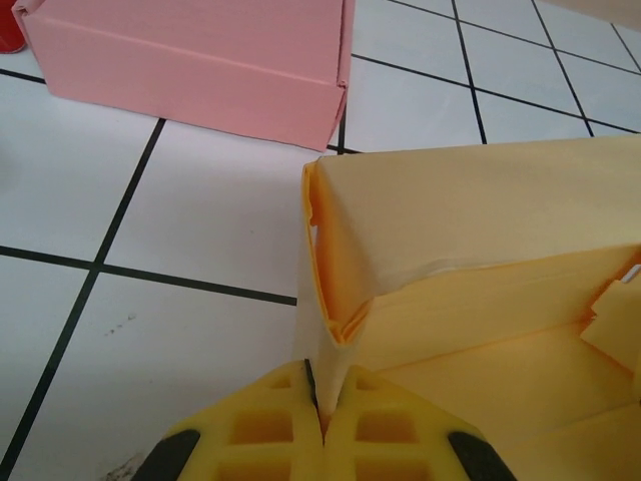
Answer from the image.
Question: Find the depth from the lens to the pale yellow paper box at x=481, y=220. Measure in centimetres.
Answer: 9.2 cm

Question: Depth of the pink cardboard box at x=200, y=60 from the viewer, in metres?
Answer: 0.185 m

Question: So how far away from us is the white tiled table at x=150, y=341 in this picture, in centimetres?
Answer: 15.2 cm

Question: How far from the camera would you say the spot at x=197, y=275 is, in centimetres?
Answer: 17.1 cm

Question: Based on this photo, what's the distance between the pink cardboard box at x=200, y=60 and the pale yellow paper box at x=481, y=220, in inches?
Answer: 6.1 in

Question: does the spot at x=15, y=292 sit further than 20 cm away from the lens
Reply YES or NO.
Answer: NO

